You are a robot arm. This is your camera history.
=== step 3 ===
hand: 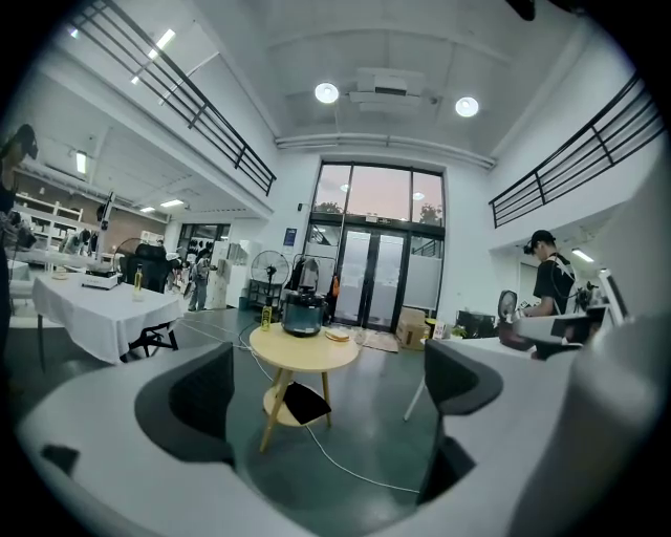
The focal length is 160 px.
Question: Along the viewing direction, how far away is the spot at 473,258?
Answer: 3.10 m

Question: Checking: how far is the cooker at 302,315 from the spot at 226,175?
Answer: 3.09 m

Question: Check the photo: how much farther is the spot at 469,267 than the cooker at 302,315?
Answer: 2.24 m

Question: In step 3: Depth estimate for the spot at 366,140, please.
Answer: 3.53 m

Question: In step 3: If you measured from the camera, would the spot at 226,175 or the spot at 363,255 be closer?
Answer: The spot at 226,175

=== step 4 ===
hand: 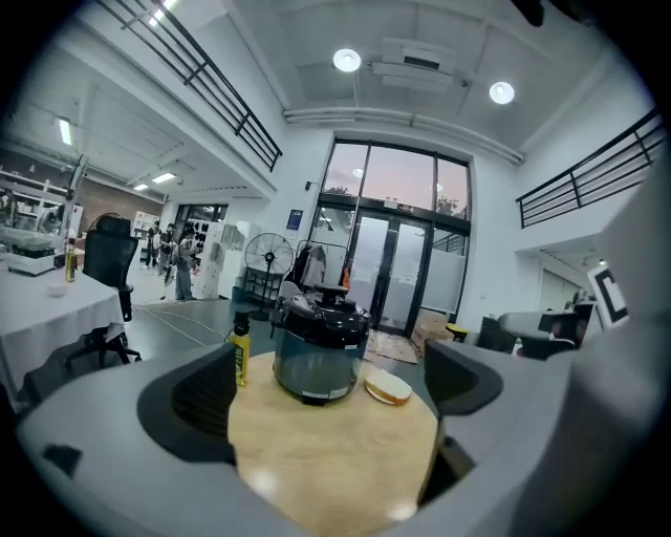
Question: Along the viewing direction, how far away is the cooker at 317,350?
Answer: 0.31 m

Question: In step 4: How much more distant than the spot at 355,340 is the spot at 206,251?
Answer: 2.81 m

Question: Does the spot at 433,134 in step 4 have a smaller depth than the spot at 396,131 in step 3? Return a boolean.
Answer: True

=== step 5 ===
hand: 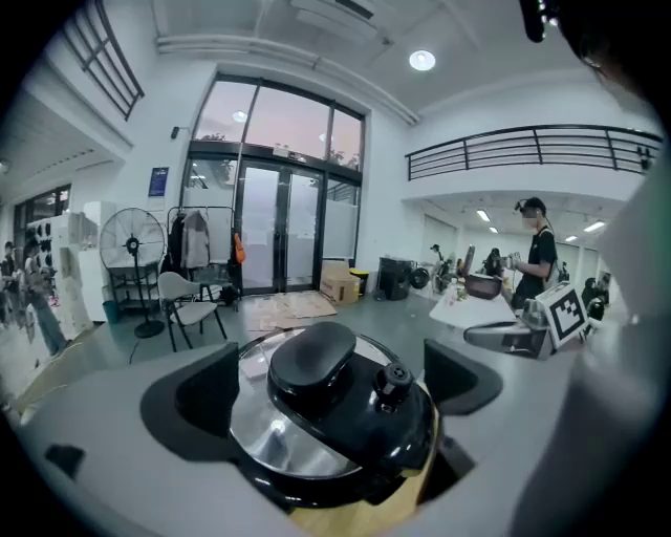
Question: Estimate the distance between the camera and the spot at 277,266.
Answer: 2.95 m

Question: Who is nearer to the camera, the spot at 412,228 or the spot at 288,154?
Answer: The spot at 288,154

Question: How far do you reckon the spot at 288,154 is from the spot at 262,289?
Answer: 2.61 m

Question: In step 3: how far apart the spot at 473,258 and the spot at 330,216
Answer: 3.76 m

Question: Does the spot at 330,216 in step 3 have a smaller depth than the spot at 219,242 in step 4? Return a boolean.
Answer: False

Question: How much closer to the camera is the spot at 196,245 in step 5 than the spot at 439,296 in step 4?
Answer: 1.22 m

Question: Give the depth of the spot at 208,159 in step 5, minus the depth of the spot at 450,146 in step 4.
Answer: -0.83 m

